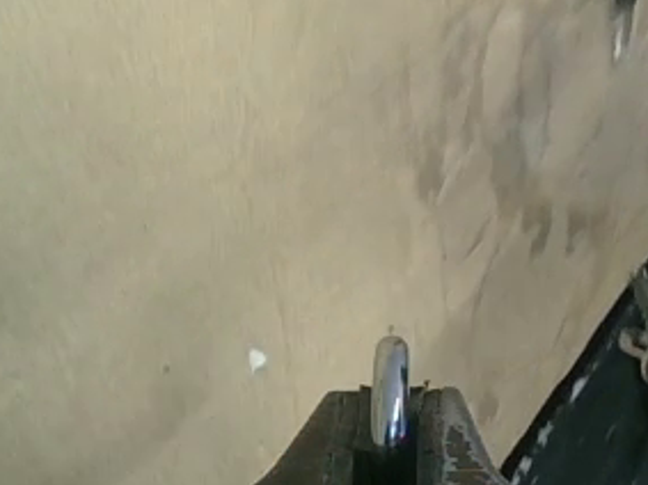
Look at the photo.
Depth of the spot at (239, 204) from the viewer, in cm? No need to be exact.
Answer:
Approximately 22 cm
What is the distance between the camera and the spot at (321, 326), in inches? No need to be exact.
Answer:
Approximately 9 in
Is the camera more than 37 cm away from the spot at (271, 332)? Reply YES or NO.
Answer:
NO
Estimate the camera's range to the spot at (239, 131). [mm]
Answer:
Approximately 216 mm
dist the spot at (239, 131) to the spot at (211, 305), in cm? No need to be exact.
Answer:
Approximately 4 cm
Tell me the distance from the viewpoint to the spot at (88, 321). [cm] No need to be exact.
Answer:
Approximately 19 cm
